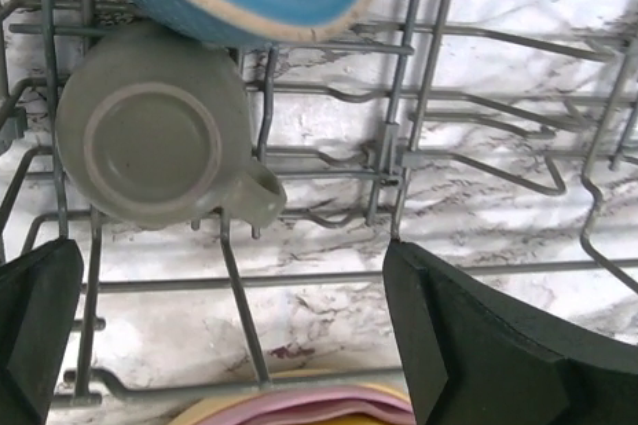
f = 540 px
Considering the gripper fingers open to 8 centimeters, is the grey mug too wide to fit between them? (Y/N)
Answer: N
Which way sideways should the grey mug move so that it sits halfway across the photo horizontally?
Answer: right
